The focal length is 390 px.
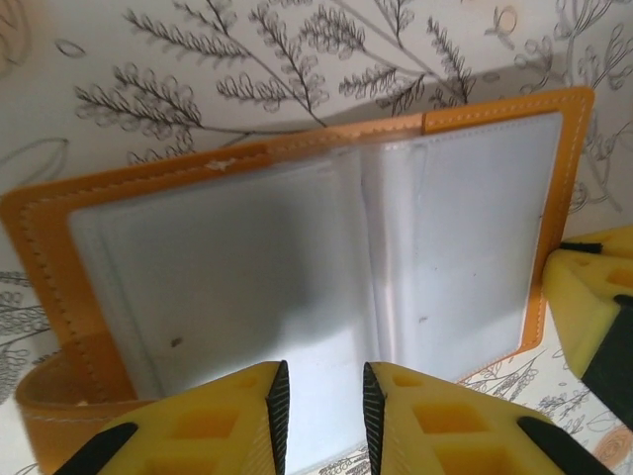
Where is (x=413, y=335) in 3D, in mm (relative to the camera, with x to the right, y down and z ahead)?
(29, 31, 120)

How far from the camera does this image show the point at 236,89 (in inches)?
3.61

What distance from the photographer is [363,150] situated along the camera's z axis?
96 mm

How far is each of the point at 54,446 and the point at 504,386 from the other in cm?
16.4

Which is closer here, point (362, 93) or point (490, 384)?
point (362, 93)

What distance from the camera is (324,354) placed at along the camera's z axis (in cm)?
10.4

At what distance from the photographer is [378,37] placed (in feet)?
0.329

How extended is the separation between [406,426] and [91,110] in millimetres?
88

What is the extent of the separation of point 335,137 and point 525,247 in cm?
8.0

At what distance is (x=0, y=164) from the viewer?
0.079m

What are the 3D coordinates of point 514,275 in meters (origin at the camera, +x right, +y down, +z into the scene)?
(0.068, 0.013, 0.134)

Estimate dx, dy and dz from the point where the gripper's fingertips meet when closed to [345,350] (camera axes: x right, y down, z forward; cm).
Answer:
(0.5, -0.3, 1.3)

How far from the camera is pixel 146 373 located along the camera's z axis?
0.294ft

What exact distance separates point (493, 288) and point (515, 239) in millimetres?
18

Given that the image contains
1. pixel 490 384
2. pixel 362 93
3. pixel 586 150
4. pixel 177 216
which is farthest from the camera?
pixel 490 384

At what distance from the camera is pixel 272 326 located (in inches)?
3.74

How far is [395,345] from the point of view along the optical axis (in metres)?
0.116

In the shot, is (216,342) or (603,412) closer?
(216,342)

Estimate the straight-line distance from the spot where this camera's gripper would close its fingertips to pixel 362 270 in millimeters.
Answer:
29

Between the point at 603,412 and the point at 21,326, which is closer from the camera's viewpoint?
the point at 21,326

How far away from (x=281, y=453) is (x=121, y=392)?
4.0 cm

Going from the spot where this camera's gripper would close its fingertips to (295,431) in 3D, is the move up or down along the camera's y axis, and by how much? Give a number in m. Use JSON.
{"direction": "down", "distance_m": 0.020}

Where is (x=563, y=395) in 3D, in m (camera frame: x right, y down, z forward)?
(0.121, 0.078, 0.189)

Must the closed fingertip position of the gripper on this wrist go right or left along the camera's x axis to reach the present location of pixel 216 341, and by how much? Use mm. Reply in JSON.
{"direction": "left", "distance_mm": 26}

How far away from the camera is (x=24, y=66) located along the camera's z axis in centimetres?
7.6

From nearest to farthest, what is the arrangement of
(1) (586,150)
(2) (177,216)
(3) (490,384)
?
(2) (177,216)
(1) (586,150)
(3) (490,384)
